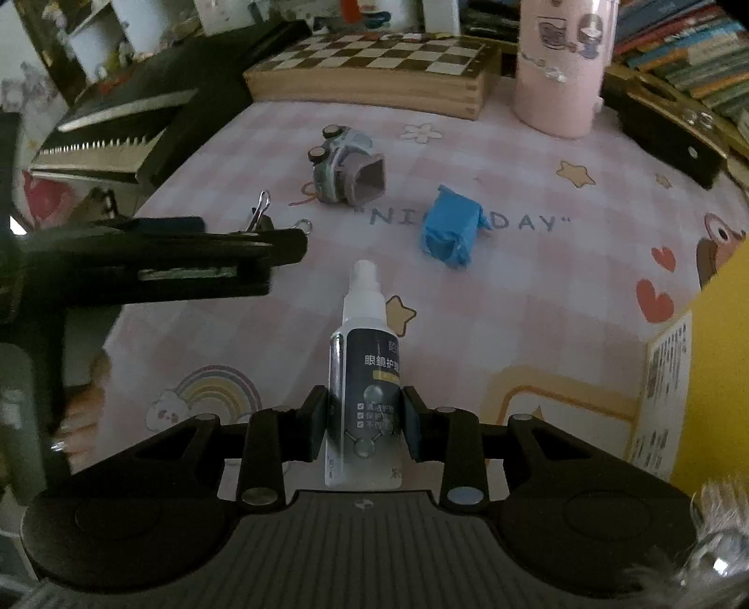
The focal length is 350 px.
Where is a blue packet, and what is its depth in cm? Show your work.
Location: (451, 227)
Endpoints: (427, 216), (474, 240)
Size in pixels = √((474 - 427)² + (240 - 216)²) = 53 px
Real size ≈ 3.1 cm
Depth = focal length × real size / size in pixels = 350 × 3.1 / 53 = 20.5 cm
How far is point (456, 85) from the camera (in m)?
0.26
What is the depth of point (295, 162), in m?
0.29
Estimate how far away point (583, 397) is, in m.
0.15
